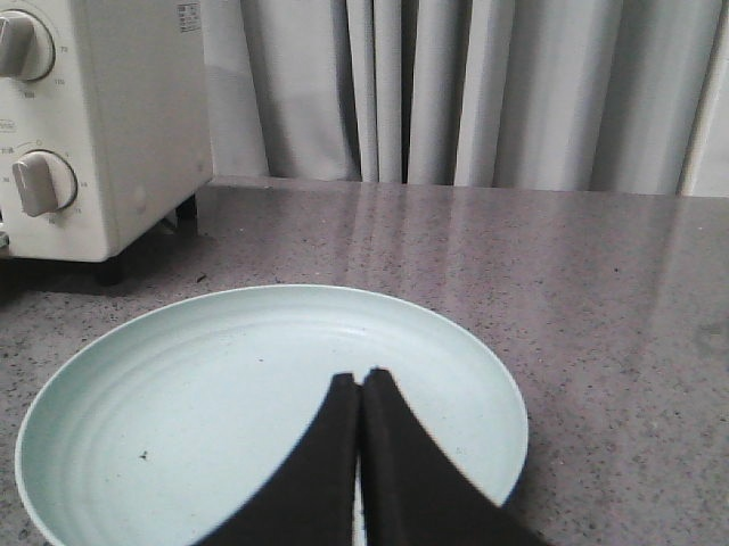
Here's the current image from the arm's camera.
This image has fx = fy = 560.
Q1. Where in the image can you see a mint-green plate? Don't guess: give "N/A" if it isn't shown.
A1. <171, 398>

